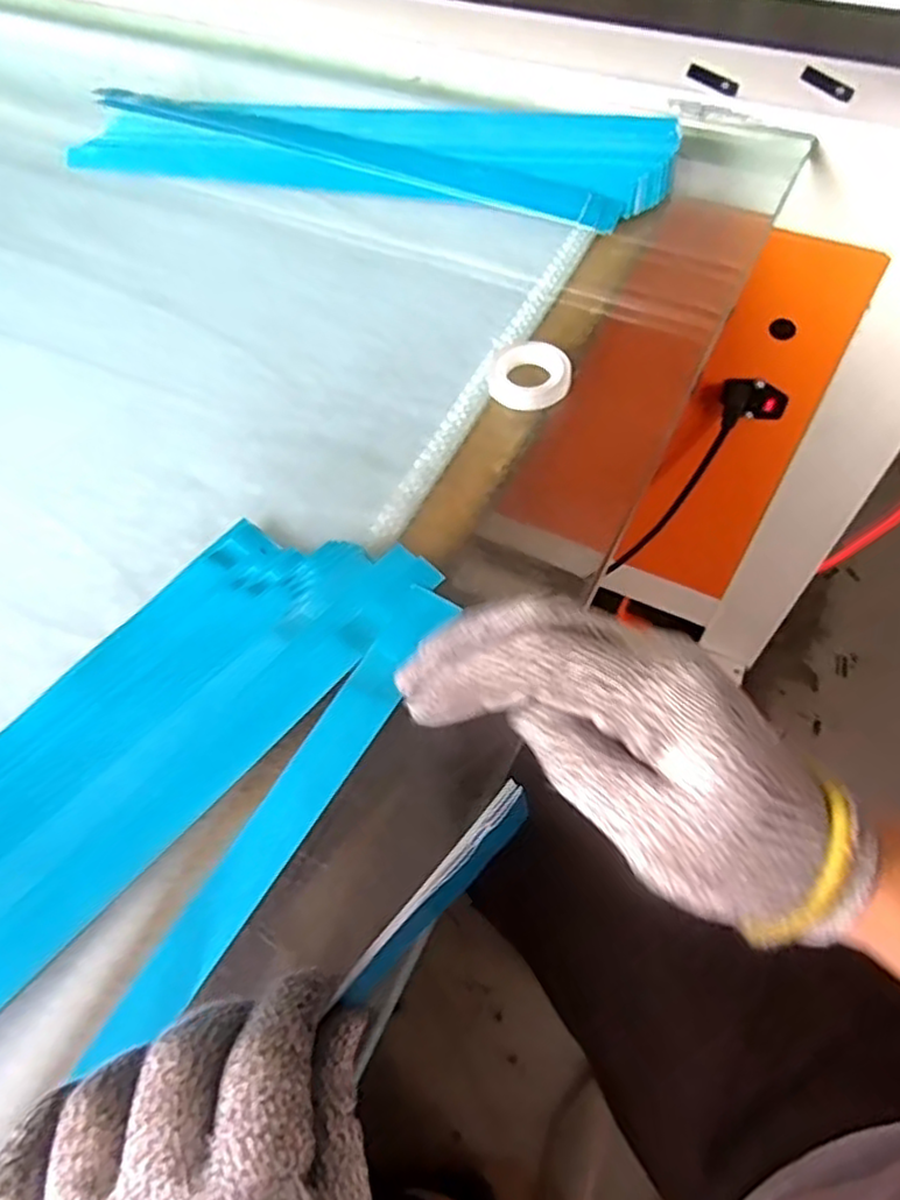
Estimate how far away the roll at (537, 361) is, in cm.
39.0
